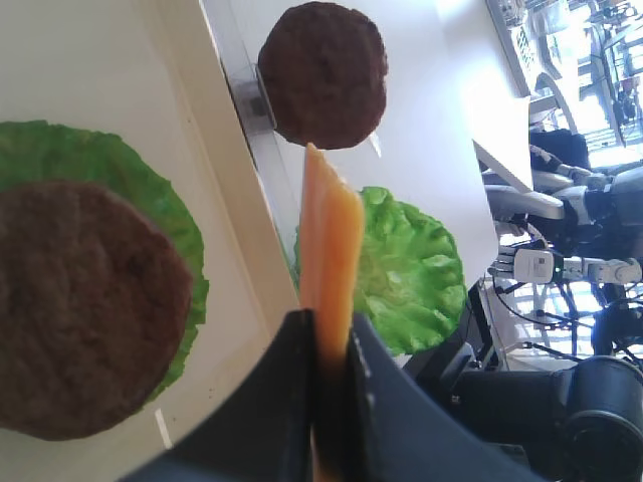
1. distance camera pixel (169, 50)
~27.8 cm
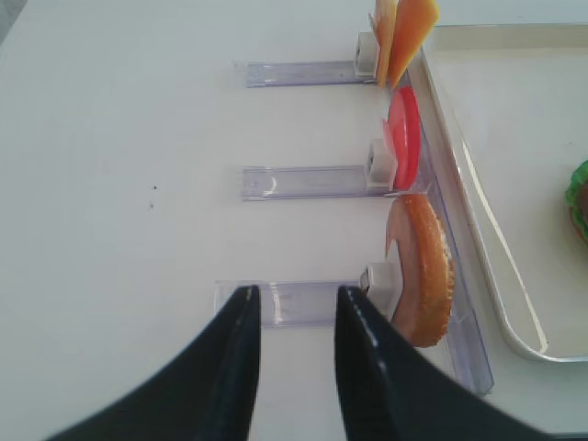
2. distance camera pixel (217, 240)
~36.6 cm
